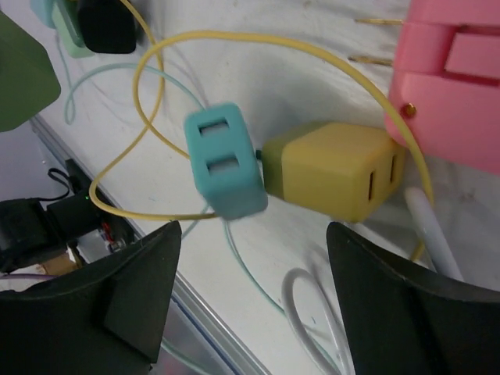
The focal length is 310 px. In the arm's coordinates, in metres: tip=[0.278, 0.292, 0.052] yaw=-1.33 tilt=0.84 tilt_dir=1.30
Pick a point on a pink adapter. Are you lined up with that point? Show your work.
Pink adapter: at (445, 87)
Going straight down, the gripper lands at: (306, 197)
Error right in the picture ~ 0.060 m
Error up in the picture ~ 0.071 m
Picture right, in the arm's axes = (cos(yaw), sin(yaw)) = (cos(-1.33), sin(-1.33)) = (0.238, -0.971)
Picture up, in the arm's axes = (-sin(yaw), cos(yaw)) = (0.971, 0.238)
Move = error right * picture right + error up * picture up = 0.060 * (0.238, -0.971) + 0.071 * (0.971, 0.238) = (0.083, -0.041) m
Goal = tip + move = (0.278, 0.292) + (0.083, -0.041) = (0.361, 0.251) m
Distance to move = sqrt(0.083**2 + (-0.041)**2) = 0.093 m
Lined up (within 0.02 m)? 0.093 >= 0.02, so no
